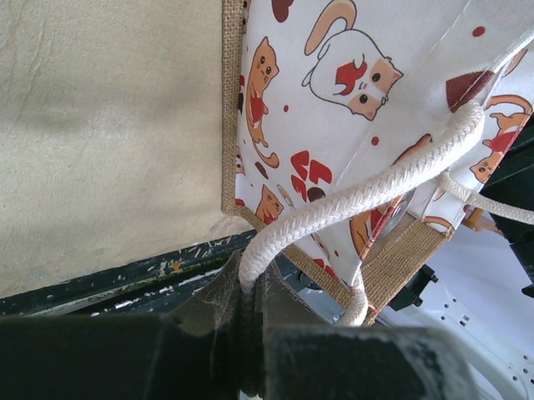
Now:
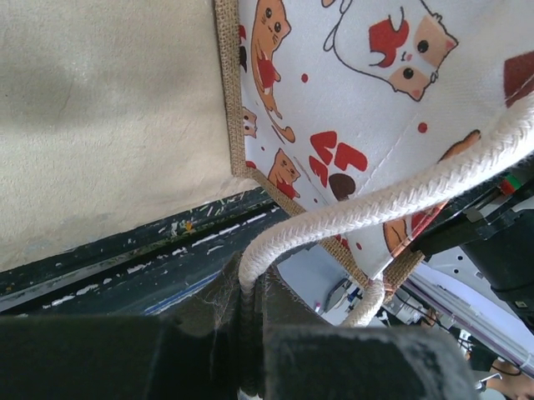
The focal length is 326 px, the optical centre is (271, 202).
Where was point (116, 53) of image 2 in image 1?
[131, 110]
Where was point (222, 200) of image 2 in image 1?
[209, 242]
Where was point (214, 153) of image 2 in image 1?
[205, 198]
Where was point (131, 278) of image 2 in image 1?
[117, 314]
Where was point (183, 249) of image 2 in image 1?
[170, 288]
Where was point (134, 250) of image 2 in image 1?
[123, 287]
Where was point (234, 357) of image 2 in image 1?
on the gripper
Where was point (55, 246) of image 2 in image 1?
[52, 276]
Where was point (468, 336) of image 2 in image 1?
hidden
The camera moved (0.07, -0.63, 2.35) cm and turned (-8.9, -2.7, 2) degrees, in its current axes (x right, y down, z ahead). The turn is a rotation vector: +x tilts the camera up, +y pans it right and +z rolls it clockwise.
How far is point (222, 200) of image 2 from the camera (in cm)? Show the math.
Match in image 1: (209, 242)
Lens distortion: small
With the camera's turn undone = (209, 242) rotated by (8.9, 2.7, -2) degrees = (226, 193)
Parallax in y = 193 - 200 = -7 px, too small to triangulate
Estimated depth ≈ 29.2 cm
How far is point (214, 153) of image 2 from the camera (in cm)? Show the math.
Match in image 1: (205, 198)
Lens distortion: small
With the camera's turn undone = (205, 198) rotated by (8.9, 2.7, -2) degrees = (219, 149)
Parallax in x = 219 - 214 = 5 px, too small to triangulate
Estimated depth ≈ 24.0 cm
